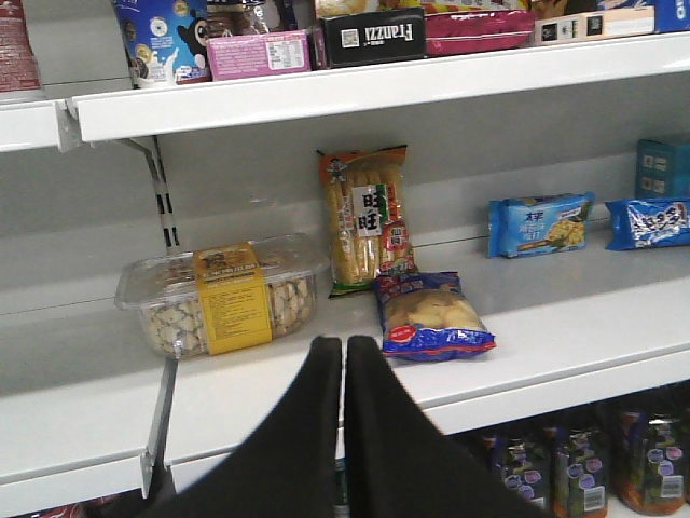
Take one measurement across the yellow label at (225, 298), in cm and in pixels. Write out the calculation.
True size ≈ 7.2 cm
Edge pixels: (199, 303), (266, 291)
Size in pixels = √((266 − 199)² + (303 − 291)²) = 68 px
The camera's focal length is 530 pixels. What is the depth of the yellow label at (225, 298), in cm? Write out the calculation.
Depth = focal length × true size / size in pixels = 530 × 7.2 / 68 = 56.1 cm
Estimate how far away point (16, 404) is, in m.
0.563
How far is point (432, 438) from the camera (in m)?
0.077
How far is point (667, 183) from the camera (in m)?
0.826
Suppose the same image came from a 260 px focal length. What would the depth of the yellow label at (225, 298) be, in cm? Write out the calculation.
Depth = focal length × true size / size in pixels = 260 × 7.2 / 68 = 27.5 cm
